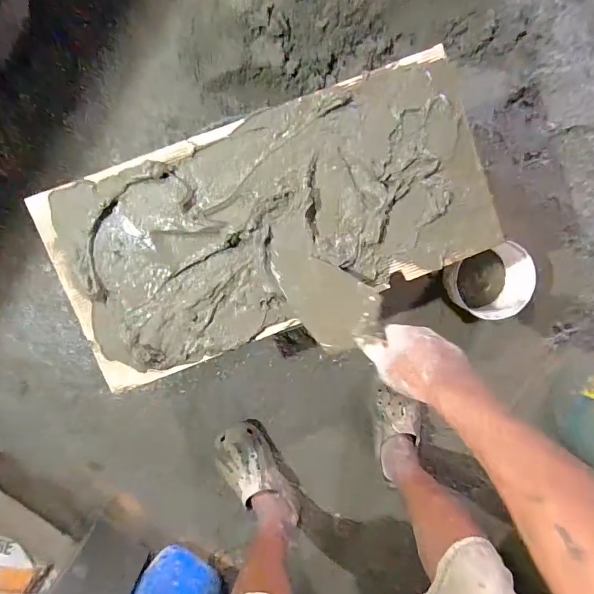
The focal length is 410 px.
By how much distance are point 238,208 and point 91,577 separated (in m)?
0.93

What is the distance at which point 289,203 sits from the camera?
56.4 centimetres

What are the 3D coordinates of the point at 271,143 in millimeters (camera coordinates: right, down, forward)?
(-35, -209, 561)

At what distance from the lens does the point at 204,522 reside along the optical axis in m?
1.02

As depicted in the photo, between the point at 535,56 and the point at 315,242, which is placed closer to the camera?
the point at 315,242

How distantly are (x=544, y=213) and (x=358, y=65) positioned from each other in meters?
0.54

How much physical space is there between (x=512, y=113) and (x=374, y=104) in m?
0.55

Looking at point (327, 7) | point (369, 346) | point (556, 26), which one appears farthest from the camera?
point (556, 26)

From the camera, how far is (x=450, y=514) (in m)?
0.77

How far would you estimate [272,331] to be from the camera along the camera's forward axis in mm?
585

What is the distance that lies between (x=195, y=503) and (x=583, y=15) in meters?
1.46

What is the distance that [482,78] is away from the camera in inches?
35.68

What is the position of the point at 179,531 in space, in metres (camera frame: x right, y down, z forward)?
(-0.291, 0.582, 1.017)

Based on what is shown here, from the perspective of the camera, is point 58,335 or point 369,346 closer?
point 369,346

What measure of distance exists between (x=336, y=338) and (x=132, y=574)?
842 mm

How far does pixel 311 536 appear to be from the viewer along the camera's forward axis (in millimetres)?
995

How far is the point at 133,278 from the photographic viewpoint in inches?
22.19

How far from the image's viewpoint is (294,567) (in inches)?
38.12

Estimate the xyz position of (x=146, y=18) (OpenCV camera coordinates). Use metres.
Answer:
(-0.297, -0.552, 0.812)

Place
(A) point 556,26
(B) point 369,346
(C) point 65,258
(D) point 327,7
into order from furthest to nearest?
(A) point 556,26, (D) point 327,7, (C) point 65,258, (B) point 369,346

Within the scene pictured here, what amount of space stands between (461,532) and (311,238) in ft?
2.01

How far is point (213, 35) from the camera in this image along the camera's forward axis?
0.83 metres

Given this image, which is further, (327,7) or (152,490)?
(152,490)
